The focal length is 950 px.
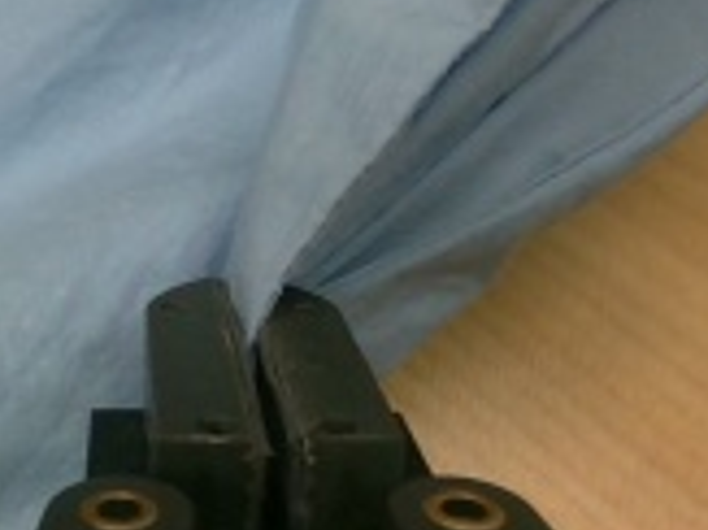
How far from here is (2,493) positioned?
0.401ft

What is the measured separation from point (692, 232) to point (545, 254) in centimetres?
2.8

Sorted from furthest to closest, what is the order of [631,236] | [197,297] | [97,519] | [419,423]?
1. [631,236]
2. [419,423]
3. [197,297]
4. [97,519]

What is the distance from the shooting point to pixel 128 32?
0.529 feet

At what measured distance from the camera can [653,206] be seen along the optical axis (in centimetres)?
19.4

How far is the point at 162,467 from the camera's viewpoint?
0.251 feet

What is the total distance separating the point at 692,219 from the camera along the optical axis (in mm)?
194

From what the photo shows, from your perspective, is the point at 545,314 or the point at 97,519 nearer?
the point at 97,519

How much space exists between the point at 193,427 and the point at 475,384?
0.338 ft

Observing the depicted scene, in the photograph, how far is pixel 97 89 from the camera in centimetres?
15.9

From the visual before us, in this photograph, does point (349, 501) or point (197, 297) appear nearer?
point (349, 501)

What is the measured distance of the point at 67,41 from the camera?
161 mm

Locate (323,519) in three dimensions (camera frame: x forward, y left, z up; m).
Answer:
(0.077, 0.003, -0.021)

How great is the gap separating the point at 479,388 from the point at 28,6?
0.106 metres

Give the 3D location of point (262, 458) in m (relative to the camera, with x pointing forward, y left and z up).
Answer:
(0.079, 0.008, -0.016)

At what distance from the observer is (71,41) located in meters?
0.161

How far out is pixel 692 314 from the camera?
18.6 cm

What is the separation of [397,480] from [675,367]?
4.53 inches

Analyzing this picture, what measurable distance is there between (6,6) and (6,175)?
0.111ft

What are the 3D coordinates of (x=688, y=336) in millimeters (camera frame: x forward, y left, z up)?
(184, -58, -13)

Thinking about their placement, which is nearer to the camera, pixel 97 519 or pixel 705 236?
pixel 97 519

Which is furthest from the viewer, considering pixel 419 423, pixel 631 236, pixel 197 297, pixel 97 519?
pixel 631 236
